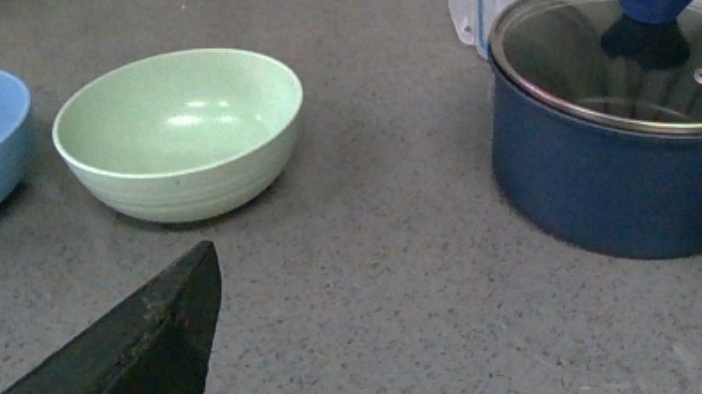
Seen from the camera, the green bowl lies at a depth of 0.45 metres.
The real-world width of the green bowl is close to 0.13 metres.
